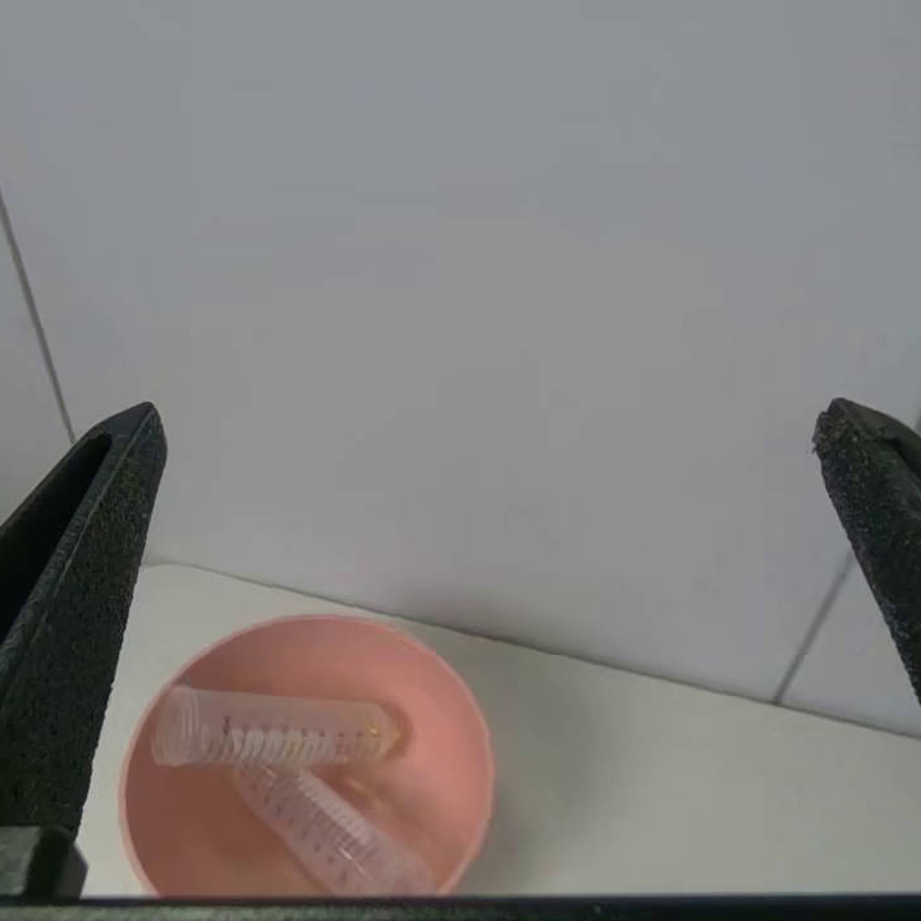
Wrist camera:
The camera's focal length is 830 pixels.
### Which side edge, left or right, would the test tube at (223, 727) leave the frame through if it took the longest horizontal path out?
right

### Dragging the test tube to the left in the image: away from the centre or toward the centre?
away from the centre

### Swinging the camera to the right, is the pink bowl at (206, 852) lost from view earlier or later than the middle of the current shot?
earlier

